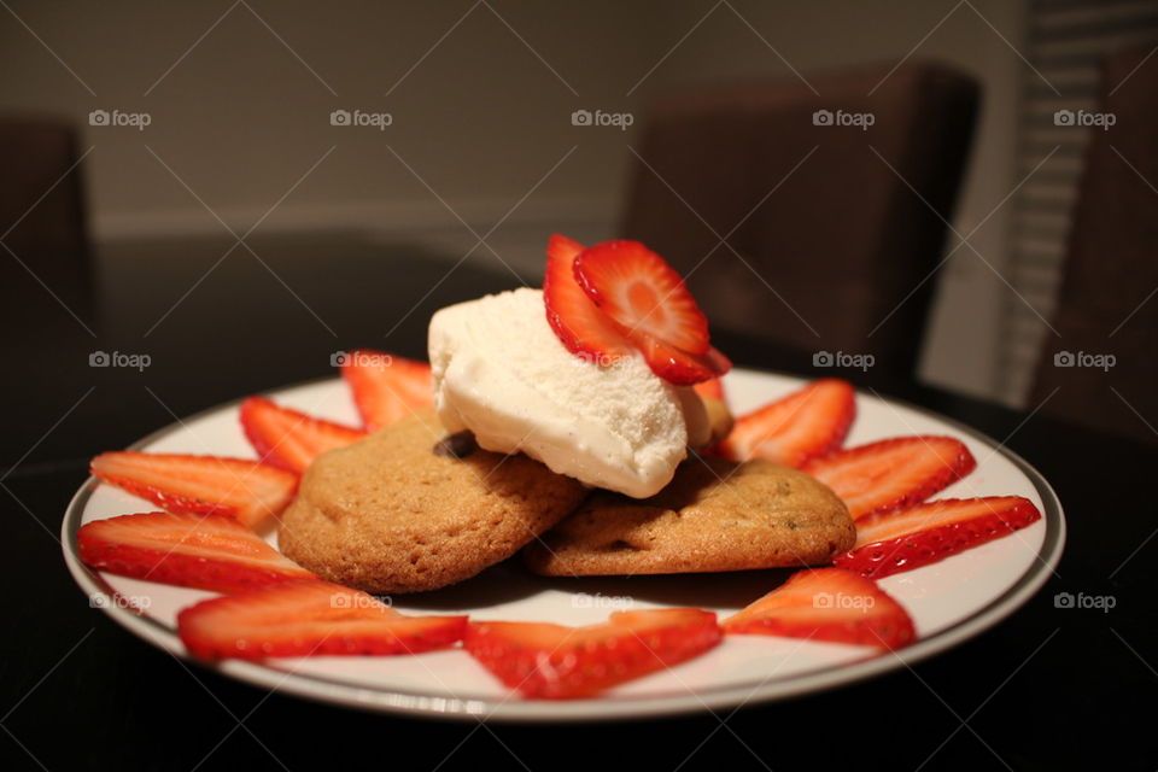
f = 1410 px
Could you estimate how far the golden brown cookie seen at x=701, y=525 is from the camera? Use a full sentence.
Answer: Measured from the camera, the golden brown cookie seen at x=701, y=525 is 33.9 cm away.
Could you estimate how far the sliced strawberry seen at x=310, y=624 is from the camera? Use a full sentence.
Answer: Measured from the camera, the sliced strawberry seen at x=310, y=624 is 29.8 cm away.
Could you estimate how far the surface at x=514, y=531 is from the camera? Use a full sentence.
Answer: Measured from the camera, the surface at x=514, y=531 is 34.1 cm away.
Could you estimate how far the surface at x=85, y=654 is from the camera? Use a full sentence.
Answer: Measured from the camera, the surface at x=85, y=654 is 32.0 cm away.
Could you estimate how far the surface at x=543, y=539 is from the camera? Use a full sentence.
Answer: Measured from the camera, the surface at x=543, y=539 is 35.2 cm away.
